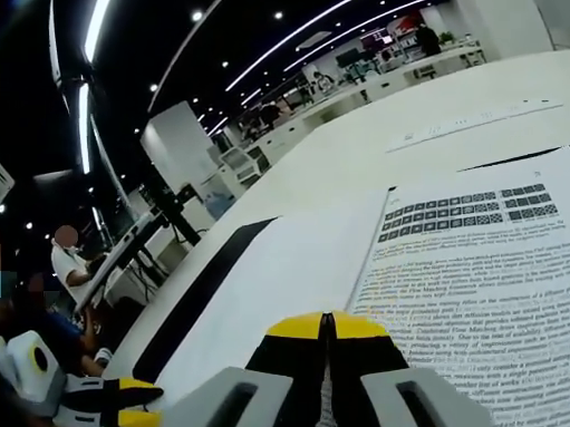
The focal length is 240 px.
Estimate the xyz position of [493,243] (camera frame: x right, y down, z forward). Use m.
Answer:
(0.120, 0.018, 0.097)

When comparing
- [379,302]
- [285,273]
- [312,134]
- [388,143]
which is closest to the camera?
[379,302]

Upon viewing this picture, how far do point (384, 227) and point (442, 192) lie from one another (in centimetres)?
6.0

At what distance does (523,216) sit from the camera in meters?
0.089

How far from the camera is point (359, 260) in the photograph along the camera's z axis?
16.9cm

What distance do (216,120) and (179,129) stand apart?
160.0 cm

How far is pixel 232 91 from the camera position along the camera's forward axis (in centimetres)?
555.5

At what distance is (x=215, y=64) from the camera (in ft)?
13.387

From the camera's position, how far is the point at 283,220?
34.0cm

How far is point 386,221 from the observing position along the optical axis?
0.186 metres

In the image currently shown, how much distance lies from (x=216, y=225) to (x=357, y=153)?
394 millimetres

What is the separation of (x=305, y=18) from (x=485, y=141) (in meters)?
5.376

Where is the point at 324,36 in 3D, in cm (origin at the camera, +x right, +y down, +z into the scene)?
(83.3, -477.0, 496.3)

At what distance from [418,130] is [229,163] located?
3.247 m

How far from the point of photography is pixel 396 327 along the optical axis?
105 millimetres

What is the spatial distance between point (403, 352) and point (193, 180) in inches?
187.51

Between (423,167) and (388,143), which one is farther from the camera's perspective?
(388,143)

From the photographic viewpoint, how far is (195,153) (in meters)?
4.476

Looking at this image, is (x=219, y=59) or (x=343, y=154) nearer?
(x=343, y=154)

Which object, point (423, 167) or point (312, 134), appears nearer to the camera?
point (423, 167)

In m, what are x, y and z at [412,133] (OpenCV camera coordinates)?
(0.209, -0.137, 0.338)

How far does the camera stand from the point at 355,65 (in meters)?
4.706

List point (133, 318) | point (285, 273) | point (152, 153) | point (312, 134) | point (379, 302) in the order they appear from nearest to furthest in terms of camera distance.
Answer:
point (379, 302)
point (285, 273)
point (312, 134)
point (133, 318)
point (152, 153)
